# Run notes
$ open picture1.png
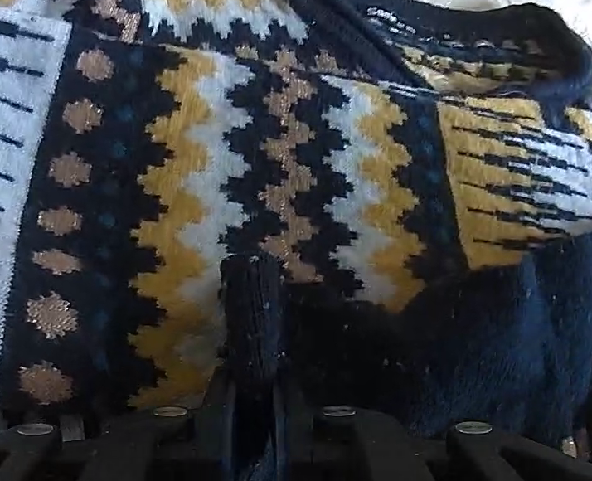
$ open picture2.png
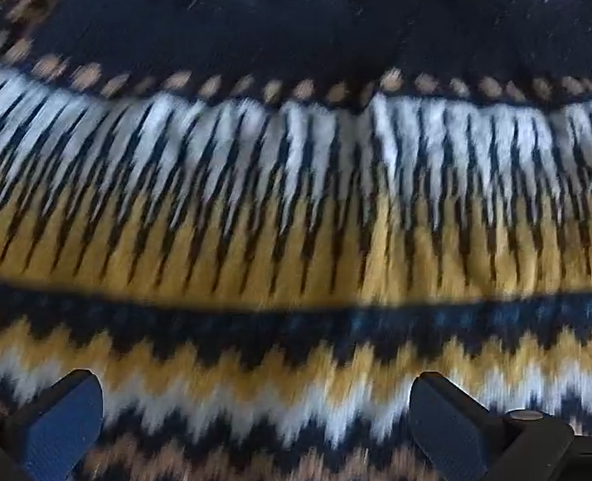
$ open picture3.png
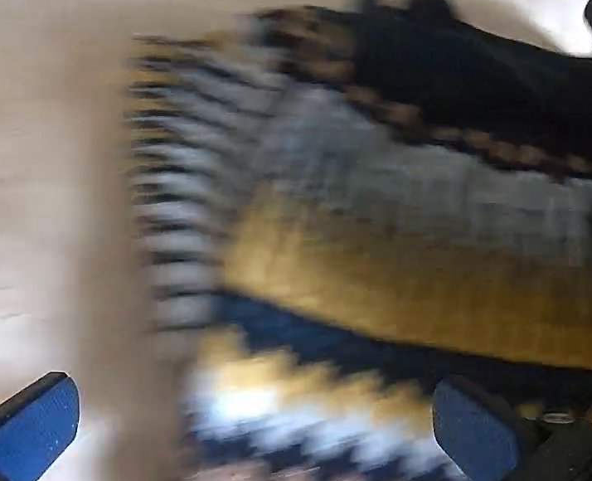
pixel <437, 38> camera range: 29.1 cm
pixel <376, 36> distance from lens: 27.7 cm
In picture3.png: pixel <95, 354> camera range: 20.8 cm
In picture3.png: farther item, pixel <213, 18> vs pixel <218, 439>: pixel <213, 18>
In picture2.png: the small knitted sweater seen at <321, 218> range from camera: 24.4 cm
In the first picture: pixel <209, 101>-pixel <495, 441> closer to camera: pixel <495, 441>
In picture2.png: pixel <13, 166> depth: 24.6 cm
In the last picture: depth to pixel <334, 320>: 21.9 cm
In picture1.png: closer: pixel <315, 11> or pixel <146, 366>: pixel <146, 366>
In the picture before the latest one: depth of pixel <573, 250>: 24.4 cm
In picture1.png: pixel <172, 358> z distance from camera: 16.3 cm
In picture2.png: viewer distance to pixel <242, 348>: 23.1 cm
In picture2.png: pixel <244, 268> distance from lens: 24.0 cm
